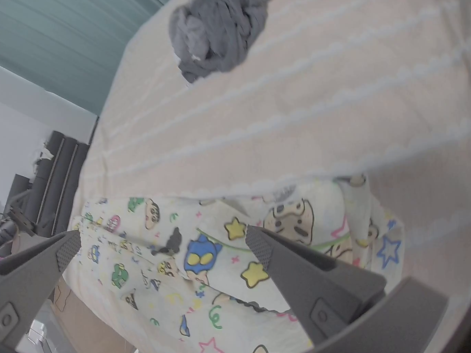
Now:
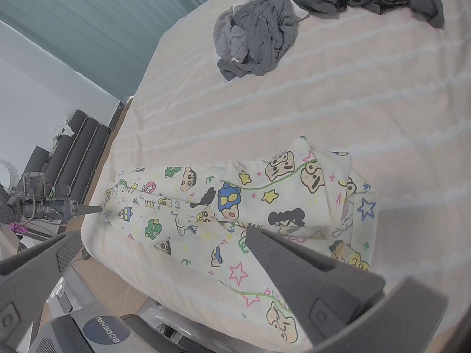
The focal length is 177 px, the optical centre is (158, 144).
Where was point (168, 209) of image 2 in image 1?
[130, 255]
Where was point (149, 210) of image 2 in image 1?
[113, 252]
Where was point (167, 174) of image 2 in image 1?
[129, 207]
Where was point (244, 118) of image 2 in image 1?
[212, 129]
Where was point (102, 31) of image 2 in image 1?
[69, 46]
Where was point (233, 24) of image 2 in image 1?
[188, 16]
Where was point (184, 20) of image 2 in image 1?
[148, 25]
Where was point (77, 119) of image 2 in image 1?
[55, 140]
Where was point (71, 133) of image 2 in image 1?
[50, 156]
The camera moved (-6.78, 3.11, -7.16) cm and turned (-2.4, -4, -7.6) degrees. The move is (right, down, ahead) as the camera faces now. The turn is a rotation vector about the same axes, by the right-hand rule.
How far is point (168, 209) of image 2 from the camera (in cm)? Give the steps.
Same point in image 1: (130, 255)
Lens distortion: too large to triangulate
Depth ≈ 32.9 cm
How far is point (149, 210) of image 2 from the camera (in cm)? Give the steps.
Same point in image 1: (113, 252)
Lens distortion: too large to triangulate
Depth ≈ 38.6 cm
